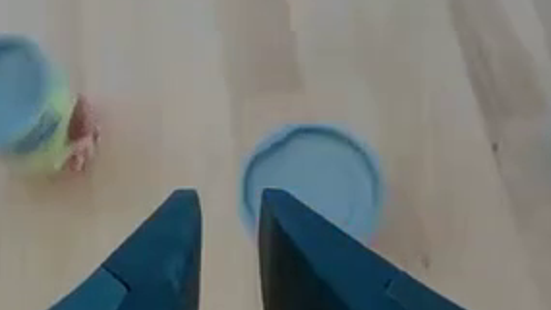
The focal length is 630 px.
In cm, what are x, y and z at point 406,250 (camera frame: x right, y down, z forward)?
(6.9, 5.1, 36.2)

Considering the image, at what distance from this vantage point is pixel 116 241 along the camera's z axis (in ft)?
1.237

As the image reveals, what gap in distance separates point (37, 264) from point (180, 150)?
0.375 ft

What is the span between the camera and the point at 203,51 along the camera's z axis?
0.408m

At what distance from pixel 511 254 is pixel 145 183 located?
207 millimetres

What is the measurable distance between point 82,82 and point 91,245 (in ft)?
0.365

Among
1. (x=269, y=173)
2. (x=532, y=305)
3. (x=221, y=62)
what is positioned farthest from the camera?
(x=221, y=62)

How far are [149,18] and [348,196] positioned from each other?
207mm

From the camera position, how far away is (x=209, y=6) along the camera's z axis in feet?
1.371

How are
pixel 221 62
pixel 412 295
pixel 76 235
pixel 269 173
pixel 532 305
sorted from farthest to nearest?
1. pixel 221 62
2. pixel 76 235
3. pixel 532 305
4. pixel 269 173
5. pixel 412 295

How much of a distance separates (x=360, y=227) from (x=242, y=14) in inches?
7.37

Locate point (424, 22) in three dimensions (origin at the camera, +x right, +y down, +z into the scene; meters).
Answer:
(0.089, -0.082, 0.400)

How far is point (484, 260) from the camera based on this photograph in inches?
14.08

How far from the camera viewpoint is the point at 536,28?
0.393 m

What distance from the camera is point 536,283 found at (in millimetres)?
352

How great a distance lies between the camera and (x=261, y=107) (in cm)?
39.4

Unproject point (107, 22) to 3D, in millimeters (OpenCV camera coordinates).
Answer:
(-118, -93, 422)

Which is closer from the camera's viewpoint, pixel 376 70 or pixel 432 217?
pixel 432 217

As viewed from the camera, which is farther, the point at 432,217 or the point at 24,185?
the point at 24,185

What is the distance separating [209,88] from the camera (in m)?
0.401

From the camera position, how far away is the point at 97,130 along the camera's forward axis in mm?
397

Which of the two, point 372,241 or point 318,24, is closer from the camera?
point 372,241
